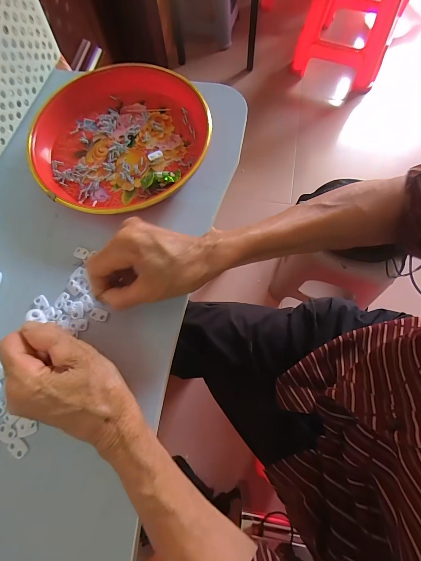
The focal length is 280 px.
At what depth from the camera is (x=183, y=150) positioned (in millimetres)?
356

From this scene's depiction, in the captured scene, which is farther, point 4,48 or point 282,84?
point 282,84

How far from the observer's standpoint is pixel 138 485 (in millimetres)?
201

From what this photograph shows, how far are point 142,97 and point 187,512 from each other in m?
0.46

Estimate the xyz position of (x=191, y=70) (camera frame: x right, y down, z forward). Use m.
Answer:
(-0.096, -1.032, 1.387)

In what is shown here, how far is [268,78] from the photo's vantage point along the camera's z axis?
1435 millimetres

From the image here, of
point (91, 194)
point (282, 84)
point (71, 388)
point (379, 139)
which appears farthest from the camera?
point (379, 139)

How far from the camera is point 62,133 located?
1.212 feet

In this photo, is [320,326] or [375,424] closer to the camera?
[375,424]

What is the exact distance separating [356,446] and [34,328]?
1.030ft

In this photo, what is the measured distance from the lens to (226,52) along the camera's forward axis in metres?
1.47

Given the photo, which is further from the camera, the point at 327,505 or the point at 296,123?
the point at 296,123

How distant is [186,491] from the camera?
21.7 cm

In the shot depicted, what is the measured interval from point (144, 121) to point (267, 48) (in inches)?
60.65

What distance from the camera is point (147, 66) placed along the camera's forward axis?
0.36m

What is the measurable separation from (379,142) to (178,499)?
2.57m

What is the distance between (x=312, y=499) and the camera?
1.062 ft

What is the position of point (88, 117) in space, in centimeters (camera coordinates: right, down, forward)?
(-16.5, -22.1, 38.3)

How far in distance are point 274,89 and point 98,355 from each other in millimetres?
1612

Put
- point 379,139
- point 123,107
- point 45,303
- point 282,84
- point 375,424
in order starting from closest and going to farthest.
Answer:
point 375,424 < point 45,303 < point 123,107 < point 282,84 < point 379,139

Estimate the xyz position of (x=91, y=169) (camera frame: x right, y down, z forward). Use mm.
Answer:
(-147, -137, 350)

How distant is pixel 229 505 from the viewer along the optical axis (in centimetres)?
79.5

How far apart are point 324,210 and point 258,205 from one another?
93.7 cm
